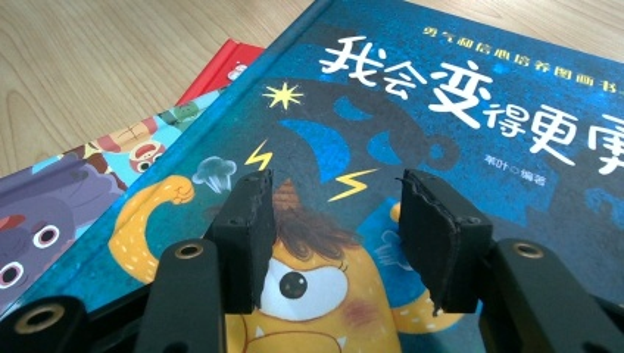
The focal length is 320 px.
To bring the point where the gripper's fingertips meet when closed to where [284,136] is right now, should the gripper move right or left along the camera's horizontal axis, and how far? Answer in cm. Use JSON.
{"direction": "left", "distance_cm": 2.0}

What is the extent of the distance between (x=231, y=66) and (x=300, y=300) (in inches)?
5.36

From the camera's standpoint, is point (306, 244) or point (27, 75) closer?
point (306, 244)

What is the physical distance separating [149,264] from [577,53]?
0.699ft

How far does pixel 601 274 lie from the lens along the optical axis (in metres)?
0.101

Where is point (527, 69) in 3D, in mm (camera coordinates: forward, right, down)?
(152, 103, -51)

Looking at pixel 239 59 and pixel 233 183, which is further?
pixel 239 59

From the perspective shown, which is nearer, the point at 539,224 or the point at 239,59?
the point at 539,224

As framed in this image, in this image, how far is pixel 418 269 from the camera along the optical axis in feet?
0.269

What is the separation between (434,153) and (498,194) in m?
0.027

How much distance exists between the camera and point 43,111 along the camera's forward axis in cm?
17.8

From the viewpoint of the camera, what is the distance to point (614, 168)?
0.122m

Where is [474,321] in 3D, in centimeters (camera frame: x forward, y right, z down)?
(9.4, 4.8, 4.3)

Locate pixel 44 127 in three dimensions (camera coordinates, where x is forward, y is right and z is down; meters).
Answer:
(0.172, -0.145, -0.027)

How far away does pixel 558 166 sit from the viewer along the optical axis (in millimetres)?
123

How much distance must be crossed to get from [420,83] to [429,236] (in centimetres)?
9.4

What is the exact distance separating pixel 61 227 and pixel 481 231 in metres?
0.140

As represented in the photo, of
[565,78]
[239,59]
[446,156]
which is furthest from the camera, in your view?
[239,59]

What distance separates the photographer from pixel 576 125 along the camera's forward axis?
13.3 cm

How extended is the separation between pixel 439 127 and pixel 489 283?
8.2 centimetres

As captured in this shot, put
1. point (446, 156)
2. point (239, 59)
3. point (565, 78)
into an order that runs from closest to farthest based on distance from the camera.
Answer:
point (446, 156), point (565, 78), point (239, 59)

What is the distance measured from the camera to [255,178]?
0.089 m

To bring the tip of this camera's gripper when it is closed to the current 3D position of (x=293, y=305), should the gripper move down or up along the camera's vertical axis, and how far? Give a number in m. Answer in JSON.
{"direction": "down", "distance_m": 0.033}

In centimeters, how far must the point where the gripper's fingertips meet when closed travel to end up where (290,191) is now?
1.7

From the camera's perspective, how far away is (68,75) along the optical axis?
7.62 inches

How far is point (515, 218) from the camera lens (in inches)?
4.38

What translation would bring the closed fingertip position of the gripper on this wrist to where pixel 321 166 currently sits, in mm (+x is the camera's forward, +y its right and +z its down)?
(11, -5, -10)
